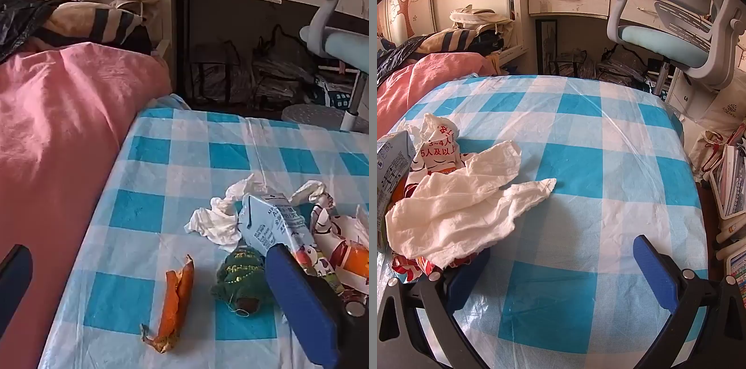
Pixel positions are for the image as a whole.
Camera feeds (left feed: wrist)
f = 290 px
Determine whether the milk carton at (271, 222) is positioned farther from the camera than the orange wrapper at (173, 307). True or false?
true
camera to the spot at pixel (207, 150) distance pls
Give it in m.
0.415 m
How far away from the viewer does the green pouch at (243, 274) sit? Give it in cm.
24.3 cm
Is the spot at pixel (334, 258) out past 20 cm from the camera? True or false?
true
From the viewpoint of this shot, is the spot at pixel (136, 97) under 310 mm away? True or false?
false
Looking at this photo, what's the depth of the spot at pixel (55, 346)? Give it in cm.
19.8 cm
